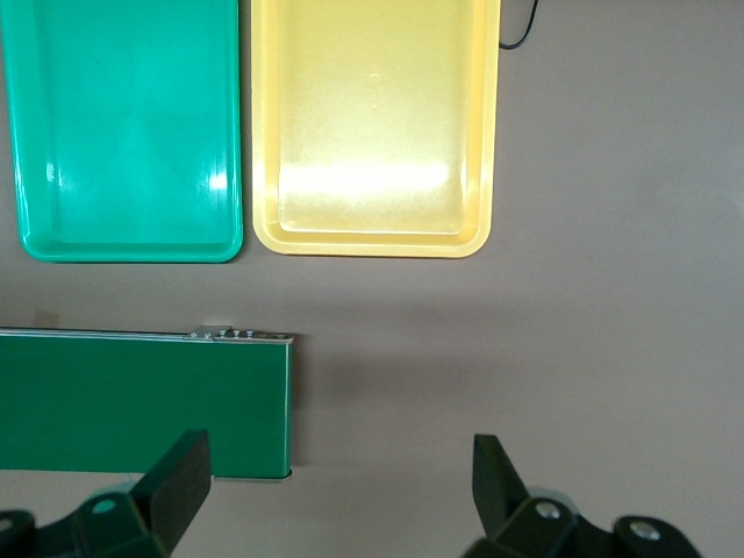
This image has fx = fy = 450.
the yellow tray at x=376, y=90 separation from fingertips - 44.1 cm
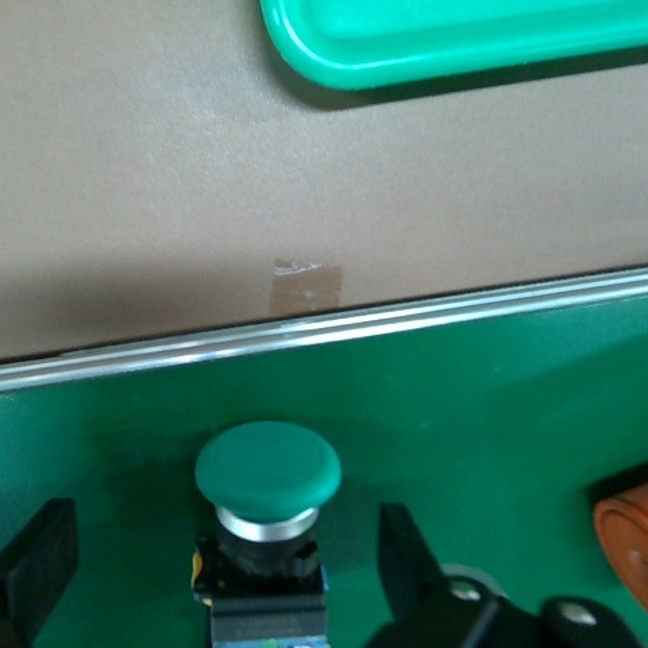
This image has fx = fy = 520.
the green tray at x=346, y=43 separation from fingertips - 17.1 cm
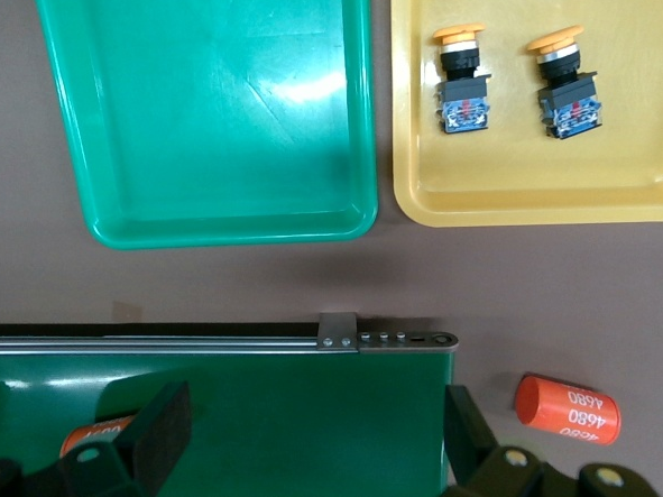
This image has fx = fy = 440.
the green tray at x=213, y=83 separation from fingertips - 29.1 cm
